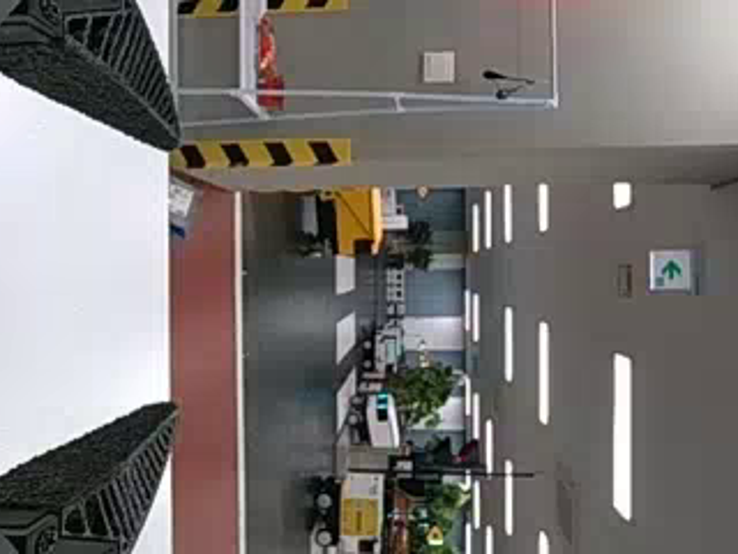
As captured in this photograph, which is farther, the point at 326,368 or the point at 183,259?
the point at 326,368

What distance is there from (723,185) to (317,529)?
4.744m

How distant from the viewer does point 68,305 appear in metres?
0.380

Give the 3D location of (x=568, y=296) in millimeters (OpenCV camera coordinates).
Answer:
(2161, 212, 5357)

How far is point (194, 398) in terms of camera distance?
2674 millimetres

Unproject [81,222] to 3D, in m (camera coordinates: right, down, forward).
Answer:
(-0.226, -0.043, 0.395)

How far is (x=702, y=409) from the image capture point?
282.2cm

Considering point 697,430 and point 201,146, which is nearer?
point 201,146

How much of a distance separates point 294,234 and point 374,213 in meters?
0.776

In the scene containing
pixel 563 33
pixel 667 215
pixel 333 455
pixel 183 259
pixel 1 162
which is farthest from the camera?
pixel 333 455

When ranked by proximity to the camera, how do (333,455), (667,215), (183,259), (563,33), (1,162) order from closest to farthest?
(1,162), (563,33), (183,259), (667,215), (333,455)

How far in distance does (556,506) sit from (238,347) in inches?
175.25

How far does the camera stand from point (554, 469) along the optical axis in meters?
5.887

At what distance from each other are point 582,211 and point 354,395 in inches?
193.38

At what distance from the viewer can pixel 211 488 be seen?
9.402 ft

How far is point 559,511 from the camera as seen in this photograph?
558.6 centimetres

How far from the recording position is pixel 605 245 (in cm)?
428.6

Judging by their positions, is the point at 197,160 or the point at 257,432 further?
the point at 257,432

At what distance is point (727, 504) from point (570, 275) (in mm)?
2978

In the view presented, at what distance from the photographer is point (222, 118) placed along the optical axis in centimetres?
207.4

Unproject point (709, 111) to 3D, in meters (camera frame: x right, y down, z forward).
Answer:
(1.331, -0.646, 1.906)

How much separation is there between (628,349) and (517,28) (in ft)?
9.205

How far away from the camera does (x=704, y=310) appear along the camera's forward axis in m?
2.798
